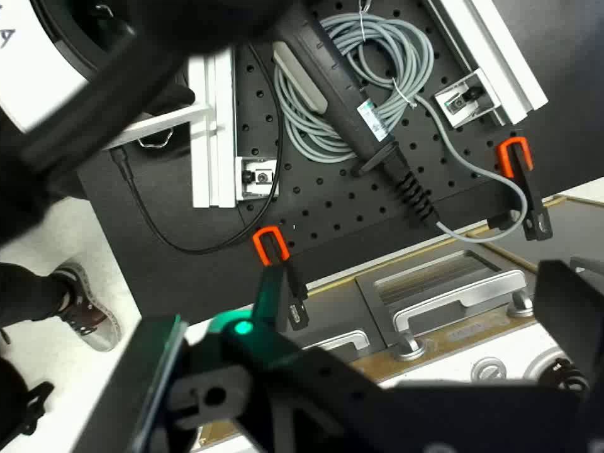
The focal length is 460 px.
pixel of the black table ... [334, 220]
further back: pixel [562, 211] or pixel [601, 422] ... pixel [562, 211]
